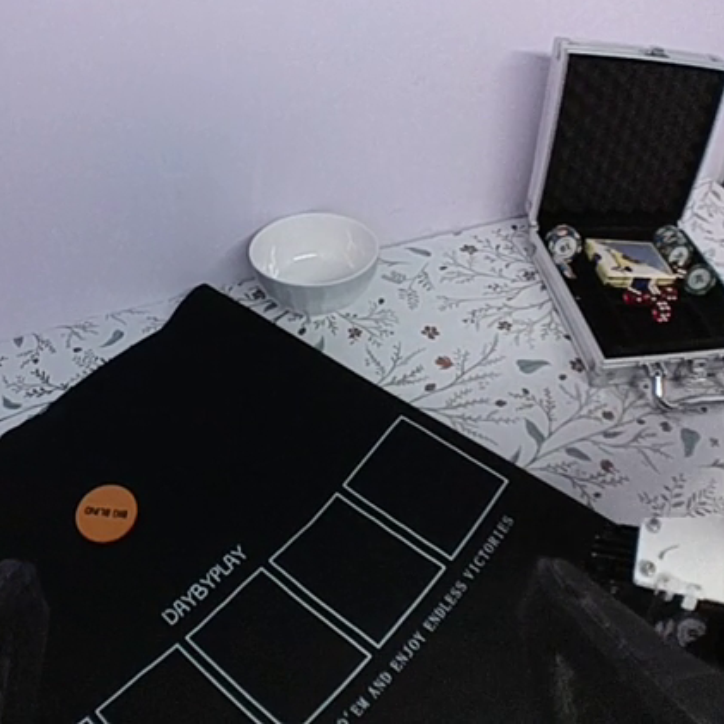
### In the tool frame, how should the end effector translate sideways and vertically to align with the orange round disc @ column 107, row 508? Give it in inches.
5.1 to the left, then 8.8 down

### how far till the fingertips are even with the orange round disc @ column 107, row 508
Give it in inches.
9.4

